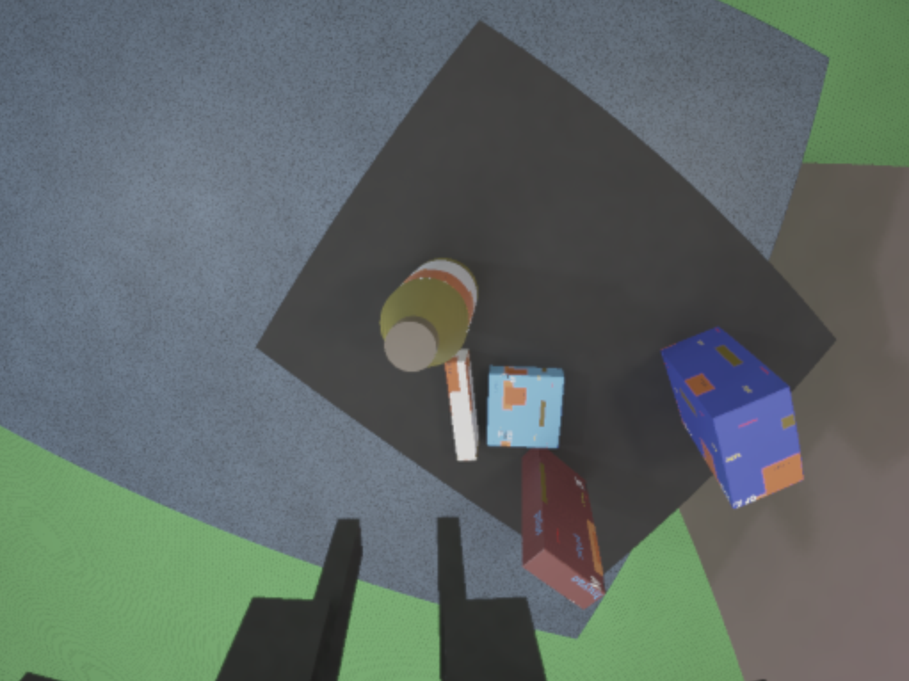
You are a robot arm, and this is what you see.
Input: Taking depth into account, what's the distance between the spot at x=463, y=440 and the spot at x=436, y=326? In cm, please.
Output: 16.3 centimetres
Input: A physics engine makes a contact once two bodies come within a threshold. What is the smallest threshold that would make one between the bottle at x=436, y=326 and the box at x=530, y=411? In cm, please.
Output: 4.7 centimetres
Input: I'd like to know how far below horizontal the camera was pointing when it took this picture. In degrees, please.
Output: 72 degrees
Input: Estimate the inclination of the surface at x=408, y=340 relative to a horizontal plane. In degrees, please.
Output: 0 degrees
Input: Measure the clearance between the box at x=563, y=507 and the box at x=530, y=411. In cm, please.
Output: 0.5 centimetres
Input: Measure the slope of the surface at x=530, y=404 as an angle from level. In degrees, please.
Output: 0 degrees
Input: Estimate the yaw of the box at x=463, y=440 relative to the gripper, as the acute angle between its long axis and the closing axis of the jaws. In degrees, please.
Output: 84 degrees
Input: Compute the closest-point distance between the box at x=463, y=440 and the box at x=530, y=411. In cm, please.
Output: 0.9 centimetres
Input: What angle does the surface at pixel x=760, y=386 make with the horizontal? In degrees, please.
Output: 90 degrees
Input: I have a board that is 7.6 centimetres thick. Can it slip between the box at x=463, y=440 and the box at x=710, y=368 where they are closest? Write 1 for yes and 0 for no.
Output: 1
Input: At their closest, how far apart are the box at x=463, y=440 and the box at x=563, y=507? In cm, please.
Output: 4.2 centimetres
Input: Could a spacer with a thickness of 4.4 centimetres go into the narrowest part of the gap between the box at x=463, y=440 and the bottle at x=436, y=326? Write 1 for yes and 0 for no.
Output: 0
